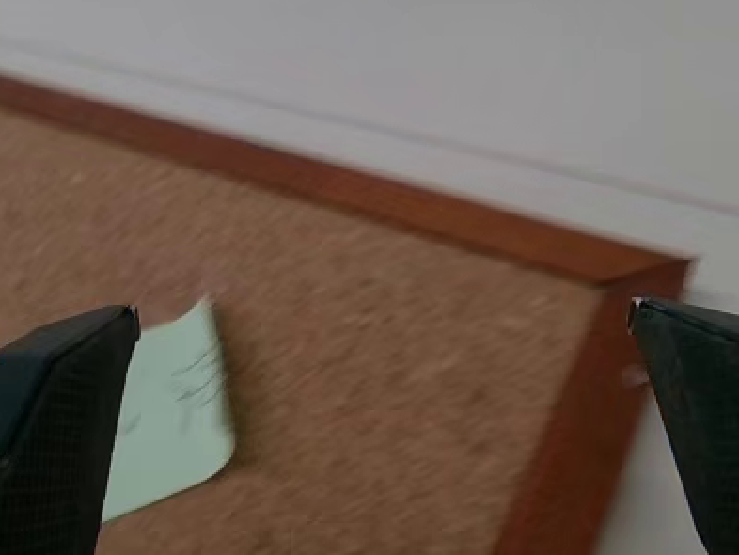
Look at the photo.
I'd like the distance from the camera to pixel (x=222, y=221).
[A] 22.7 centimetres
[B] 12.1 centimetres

A

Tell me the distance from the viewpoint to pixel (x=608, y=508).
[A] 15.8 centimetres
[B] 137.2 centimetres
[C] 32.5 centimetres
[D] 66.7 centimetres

A

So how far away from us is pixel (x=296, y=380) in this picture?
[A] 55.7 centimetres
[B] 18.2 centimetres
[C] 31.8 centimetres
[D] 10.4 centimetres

B

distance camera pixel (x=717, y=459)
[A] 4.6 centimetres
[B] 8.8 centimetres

B

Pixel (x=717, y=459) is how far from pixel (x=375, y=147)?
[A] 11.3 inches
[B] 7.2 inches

B

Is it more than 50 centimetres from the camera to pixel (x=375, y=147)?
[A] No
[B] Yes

A

